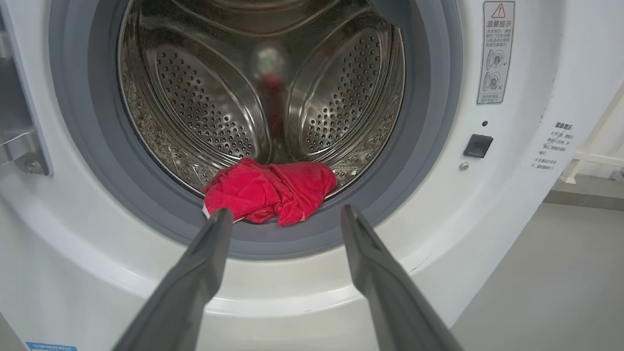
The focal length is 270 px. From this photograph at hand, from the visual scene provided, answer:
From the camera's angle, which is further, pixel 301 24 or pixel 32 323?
pixel 301 24

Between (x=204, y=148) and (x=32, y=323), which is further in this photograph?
(x=204, y=148)

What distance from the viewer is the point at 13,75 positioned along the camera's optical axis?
0.167 metres

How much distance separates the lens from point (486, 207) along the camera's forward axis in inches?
10.92

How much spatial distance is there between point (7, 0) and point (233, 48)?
37.0 cm

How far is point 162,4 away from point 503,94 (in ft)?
1.655

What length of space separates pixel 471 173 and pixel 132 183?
31.9cm

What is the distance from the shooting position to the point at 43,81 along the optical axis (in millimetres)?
175

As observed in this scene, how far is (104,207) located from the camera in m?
0.238

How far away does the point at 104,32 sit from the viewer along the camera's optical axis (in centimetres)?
18.4

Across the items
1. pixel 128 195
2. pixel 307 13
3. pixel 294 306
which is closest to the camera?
pixel 128 195

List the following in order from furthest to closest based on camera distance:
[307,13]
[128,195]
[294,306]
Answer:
[307,13]
[294,306]
[128,195]

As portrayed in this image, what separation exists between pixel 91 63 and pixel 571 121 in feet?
1.281

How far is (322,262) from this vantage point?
1.021ft

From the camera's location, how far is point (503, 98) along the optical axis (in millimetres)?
234

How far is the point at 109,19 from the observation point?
18.5 cm

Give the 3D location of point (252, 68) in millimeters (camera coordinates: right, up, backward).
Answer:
(-117, 210, -517)

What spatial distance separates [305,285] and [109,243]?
0.216 metres

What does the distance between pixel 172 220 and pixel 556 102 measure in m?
0.355

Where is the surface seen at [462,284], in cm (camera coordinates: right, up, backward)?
(17.8, -13.0, -33.1)

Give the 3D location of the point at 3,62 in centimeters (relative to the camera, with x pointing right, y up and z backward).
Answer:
(-21.3, 7.8, -16.0)

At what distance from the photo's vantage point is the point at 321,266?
313mm

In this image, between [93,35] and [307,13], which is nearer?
[93,35]
